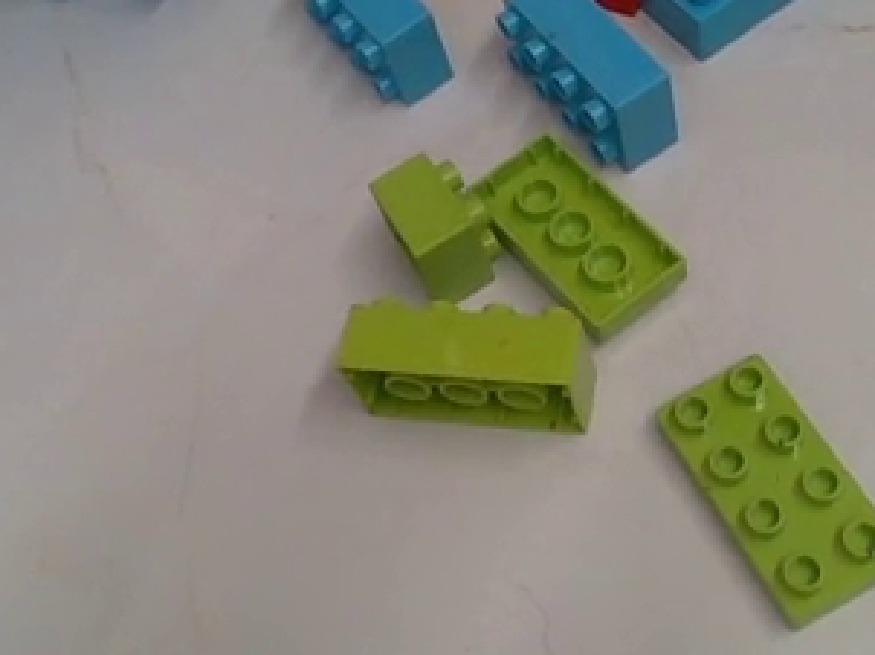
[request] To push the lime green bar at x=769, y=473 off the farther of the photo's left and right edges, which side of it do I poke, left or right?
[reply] Right
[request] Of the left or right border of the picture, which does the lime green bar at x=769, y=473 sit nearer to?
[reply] Right
